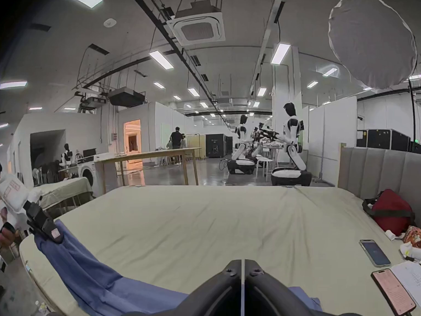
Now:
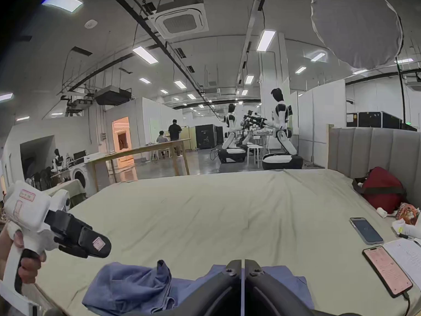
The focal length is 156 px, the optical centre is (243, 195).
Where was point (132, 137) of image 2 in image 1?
[143, 140]
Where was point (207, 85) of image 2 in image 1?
[220, 94]
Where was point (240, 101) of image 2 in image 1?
[252, 113]
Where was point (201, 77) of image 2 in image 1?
[214, 86]
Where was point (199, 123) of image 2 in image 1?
[209, 132]
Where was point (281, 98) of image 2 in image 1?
[293, 113]
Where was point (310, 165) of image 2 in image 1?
[319, 181]
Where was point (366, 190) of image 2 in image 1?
[376, 212]
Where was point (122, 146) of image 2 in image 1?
[132, 148]
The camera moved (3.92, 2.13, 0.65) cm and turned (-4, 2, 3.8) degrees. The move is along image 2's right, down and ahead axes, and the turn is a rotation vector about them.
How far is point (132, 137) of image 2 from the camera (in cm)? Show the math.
Same point in image 1: (143, 140)
Lens distortion: too large to triangulate
Depth ~ 559.6 cm
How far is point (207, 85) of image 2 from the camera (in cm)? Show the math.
Same point in image 1: (220, 94)
Lens distortion: too large to triangulate
Depth ~ 699.0 cm
